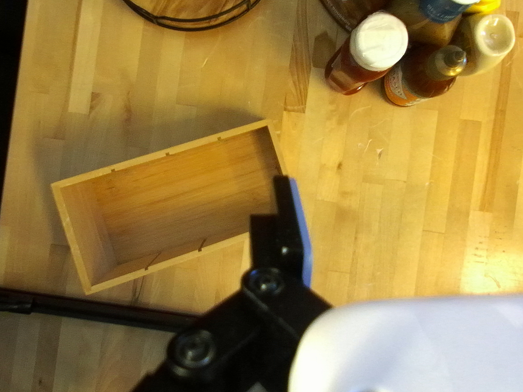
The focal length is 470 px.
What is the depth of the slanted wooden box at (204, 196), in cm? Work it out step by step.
Physical size ≈ 26.5 cm
Edge pixels: (68, 239), (283, 172)
Size in pixels = √((283 - 68)² + (239 - 172)²) = 225 px
Distance from the camera = focal length × physical size / size in pixels = 470 × 26.5 / 225 = 55.4 cm
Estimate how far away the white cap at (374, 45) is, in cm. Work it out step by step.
Physical size ≈ 5.9 cm
Edge pixels: (357, 62), (401, 21)
Size in pixels = √((401 - 357)² + (62 - 21)²) = 60 px
Distance from the camera = focal length × physical size / size in pixels = 470 × 5.9 / 60 = 46.2 cm
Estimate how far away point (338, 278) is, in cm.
61.3
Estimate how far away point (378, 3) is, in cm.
50.3
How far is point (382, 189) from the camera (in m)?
0.612
